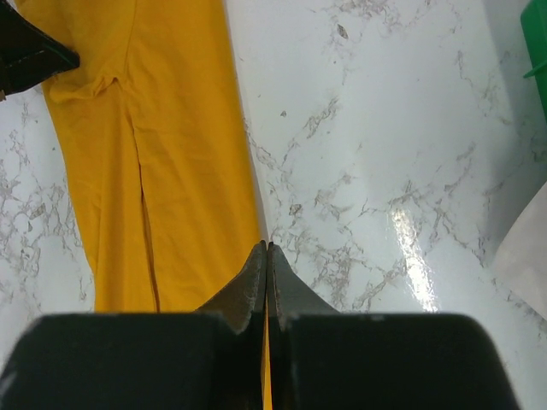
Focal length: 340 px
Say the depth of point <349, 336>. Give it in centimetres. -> Roughly 3.2 centimetres.
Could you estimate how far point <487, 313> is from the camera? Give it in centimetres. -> Its depth is about 25.2 centimetres.
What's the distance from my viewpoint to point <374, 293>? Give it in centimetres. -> 27.3 centimetres from the camera.
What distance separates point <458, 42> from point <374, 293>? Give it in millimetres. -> ~205 millimetres
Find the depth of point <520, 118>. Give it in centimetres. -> It's about 24.2 centimetres away.
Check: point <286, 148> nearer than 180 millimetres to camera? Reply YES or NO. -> NO
